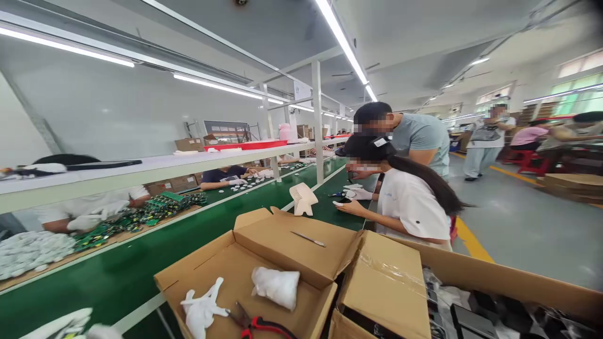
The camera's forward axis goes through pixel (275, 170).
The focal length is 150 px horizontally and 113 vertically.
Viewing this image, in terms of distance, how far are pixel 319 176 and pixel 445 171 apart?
80.2 centimetres

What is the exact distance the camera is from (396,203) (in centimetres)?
60.9

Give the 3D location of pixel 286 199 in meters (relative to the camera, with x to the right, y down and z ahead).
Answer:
(0.107, 0.383, 1.474)

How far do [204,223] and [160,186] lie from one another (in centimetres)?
285.7

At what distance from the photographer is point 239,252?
0.53 m

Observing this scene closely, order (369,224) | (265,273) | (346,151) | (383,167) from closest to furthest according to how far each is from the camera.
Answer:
1. (265,273)
2. (383,167)
3. (346,151)
4. (369,224)

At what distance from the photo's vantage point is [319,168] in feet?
3.89

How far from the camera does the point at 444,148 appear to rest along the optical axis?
0.92 m

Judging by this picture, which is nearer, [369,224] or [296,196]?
[296,196]

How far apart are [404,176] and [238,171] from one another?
145.4 cm

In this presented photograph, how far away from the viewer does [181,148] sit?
312.4 cm

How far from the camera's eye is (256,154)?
2.142ft

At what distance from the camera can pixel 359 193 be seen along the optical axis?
0.87 metres

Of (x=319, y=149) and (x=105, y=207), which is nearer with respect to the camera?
(x=105, y=207)

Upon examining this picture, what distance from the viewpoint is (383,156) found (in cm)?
67.9

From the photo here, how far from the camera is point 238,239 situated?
575 mm

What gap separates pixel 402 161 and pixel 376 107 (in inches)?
19.16

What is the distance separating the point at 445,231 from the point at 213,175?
1.54 metres

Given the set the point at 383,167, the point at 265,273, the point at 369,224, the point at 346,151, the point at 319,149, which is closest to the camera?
the point at 265,273

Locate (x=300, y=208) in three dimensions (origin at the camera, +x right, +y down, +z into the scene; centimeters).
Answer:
(11.9, 24.0, 71.1)

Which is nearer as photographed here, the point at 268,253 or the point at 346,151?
the point at 268,253

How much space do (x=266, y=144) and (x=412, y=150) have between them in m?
0.86

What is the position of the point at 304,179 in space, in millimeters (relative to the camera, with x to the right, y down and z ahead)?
(1300, 534, 6781)
